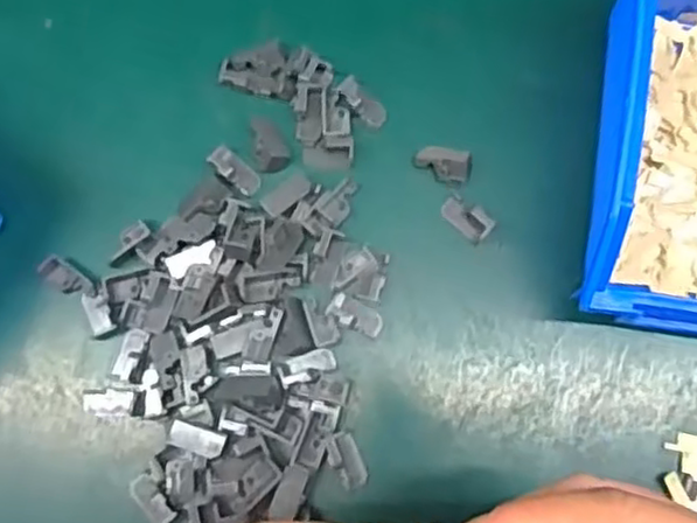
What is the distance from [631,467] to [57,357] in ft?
0.741

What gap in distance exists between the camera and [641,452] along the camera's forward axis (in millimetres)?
293

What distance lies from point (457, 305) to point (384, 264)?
0.033 m

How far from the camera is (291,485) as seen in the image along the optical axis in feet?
0.938

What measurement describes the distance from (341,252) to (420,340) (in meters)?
0.046

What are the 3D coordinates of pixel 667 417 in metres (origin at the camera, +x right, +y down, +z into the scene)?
(0.122, 0.060, 0.295)

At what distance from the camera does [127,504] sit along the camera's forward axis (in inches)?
11.64

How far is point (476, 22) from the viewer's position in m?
0.326

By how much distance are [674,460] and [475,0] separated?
20.2 centimetres

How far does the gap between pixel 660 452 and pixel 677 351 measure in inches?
1.55

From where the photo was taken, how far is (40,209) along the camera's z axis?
0.319m

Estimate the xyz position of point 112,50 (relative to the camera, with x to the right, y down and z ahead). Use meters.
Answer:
(-0.100, -0.089, 0.331)

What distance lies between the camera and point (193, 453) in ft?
0.951

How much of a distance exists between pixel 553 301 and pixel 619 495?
0.124 m

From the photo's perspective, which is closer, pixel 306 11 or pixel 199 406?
pixel 199 406

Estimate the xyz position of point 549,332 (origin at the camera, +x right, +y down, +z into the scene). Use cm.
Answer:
(7.9, 2.8, 30.2)

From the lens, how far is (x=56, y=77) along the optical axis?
33.0cm

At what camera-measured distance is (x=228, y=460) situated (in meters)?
0.290

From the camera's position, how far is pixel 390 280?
1.012 feet

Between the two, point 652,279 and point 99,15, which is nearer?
point 652,279
